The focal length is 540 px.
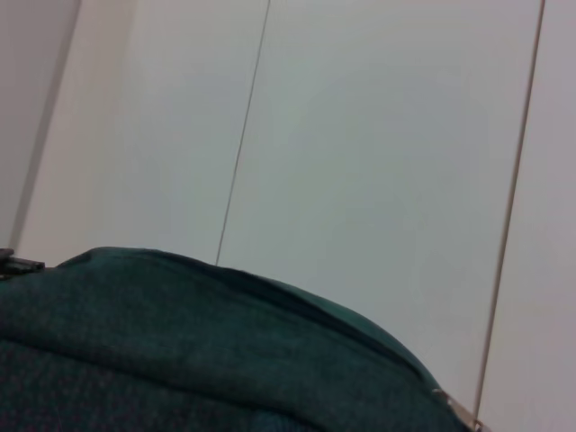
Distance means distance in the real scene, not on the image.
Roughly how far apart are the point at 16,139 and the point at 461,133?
3.459ft

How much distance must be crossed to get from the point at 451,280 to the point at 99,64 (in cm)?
83.1

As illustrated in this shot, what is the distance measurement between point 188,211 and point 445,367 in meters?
0.425

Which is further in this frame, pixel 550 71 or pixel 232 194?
pixel 232 194

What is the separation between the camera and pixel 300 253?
604 millimetres

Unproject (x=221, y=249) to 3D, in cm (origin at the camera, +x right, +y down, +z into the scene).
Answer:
(-9.3, 4.1, 69.8)

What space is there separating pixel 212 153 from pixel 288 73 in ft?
0.519

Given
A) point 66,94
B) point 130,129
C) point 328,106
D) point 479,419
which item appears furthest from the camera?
point 66,94

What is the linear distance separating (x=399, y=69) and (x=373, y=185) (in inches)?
4.74

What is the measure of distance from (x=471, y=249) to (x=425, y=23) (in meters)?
0.230

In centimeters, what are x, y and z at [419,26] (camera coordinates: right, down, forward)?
(12.5, -19.0, 54.5)

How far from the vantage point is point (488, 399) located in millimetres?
446

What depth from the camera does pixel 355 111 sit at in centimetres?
58.5

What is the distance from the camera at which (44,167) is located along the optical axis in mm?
1147

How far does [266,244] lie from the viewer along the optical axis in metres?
0.642

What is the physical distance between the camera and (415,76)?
0.540 meters

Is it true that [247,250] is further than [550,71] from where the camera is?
Yes

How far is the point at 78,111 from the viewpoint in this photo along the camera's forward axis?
3.522 ft

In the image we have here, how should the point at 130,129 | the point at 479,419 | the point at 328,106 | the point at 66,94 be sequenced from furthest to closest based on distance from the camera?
1. the point at 66,94
2. the point at 130,129
3. the point at 328,106
4. the point at 479,419

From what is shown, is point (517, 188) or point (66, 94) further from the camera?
point (66, 94)

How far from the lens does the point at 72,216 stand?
1014 millimetres

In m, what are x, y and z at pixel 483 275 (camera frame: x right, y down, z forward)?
(0.161, 0.049, 0.465)

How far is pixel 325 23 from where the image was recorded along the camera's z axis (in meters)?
0.637
